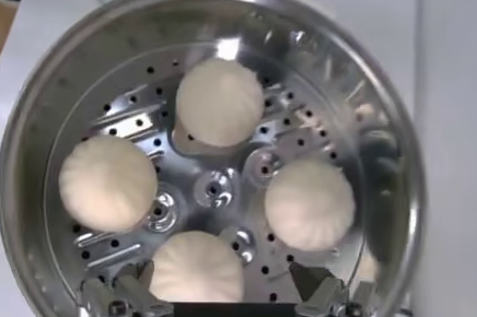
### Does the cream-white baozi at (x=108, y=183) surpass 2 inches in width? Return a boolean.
True

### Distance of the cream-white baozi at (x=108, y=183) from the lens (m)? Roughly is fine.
About 0.26 metres from the camera.

